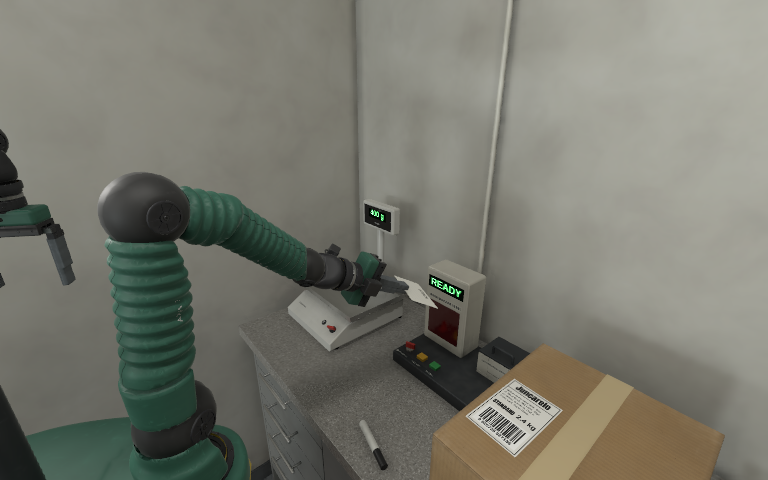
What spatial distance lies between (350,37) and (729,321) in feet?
4.63

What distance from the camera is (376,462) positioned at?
2.733ft

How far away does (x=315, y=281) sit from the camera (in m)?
0.69

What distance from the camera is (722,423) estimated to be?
0.78 metres

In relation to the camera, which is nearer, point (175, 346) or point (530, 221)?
point (175, 346)

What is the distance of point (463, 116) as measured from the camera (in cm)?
110.4

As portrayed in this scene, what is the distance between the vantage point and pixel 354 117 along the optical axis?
4.879 feet

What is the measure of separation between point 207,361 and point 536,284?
120.8 cm

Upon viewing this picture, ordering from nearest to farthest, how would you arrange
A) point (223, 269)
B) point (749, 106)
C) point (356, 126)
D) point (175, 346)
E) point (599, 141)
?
point (175, 346)
point (749, 106)
point (599, 141)
point (223, 269)
point (356, 126)

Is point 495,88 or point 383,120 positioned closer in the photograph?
point 495,88

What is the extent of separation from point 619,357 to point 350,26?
1.40 metres

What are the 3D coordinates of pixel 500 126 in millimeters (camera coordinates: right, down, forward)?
(330, -321, 1018)

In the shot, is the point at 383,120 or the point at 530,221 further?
the point at 383,120

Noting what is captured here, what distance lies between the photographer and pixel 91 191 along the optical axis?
100.1 centimetres

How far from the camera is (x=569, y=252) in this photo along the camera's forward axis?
0.95 meters

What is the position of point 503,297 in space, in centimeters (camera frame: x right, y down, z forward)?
(38.1, 18.3, 114.7)

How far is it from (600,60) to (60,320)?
5.140 feet

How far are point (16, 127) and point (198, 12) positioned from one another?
0.55 m

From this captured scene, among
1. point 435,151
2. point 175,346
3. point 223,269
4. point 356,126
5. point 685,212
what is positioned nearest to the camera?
point 175,346

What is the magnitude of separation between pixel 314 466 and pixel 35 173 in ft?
3.75

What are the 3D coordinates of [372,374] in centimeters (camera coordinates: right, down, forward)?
(-3.5, 41.1, 109.9)

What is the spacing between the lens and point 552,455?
0.57 meters

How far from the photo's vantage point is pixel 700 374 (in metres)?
0.79
